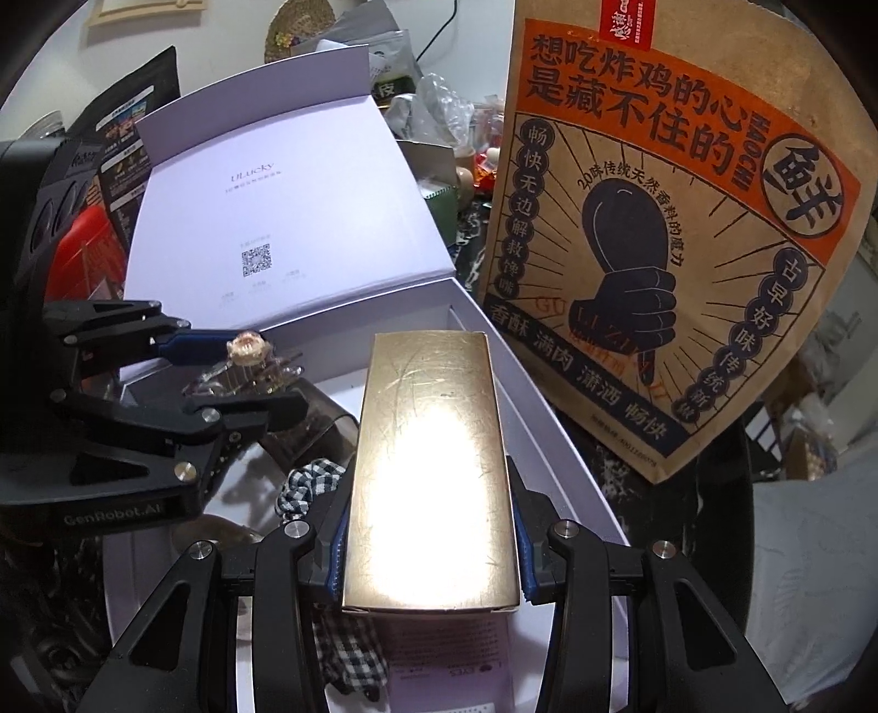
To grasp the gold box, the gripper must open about 43 mm.
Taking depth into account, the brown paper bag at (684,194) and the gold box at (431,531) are 137 mm apart.
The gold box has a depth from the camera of 81 mm.
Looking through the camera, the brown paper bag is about 81 mm away.
